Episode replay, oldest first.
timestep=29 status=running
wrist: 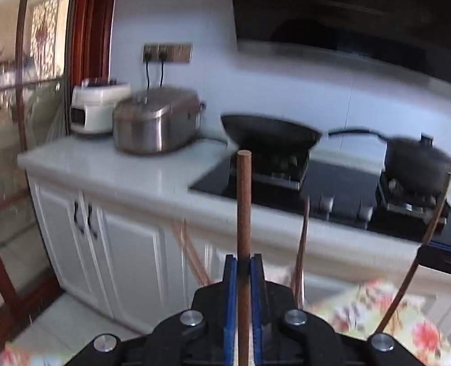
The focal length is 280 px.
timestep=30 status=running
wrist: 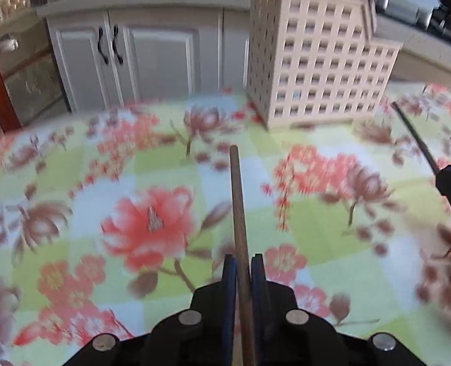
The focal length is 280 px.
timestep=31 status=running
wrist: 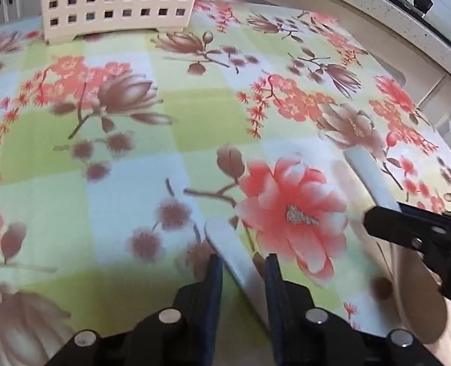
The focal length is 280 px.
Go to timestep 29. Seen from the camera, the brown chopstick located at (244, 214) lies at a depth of 11.4 centimeters.
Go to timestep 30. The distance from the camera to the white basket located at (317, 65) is 23.1 centimeters.
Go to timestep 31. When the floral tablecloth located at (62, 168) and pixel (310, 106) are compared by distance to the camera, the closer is the floral tablecloth located at (62, 168).
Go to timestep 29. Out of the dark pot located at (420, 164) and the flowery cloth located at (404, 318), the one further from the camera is the dark pot.
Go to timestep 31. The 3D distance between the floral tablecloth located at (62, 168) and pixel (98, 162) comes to 2.1 centimeters.
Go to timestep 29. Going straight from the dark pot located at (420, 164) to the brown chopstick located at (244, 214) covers 69.7 centimeters.
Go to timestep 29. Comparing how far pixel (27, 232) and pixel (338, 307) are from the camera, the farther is pixel (27, 232).
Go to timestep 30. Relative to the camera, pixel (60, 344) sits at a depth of 13.6 centimeters.
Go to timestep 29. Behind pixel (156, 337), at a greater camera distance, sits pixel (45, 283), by 113.3 centimeters.
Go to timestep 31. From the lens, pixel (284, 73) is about 24.6 centimeters away.
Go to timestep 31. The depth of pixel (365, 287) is 14.2 centimeters.
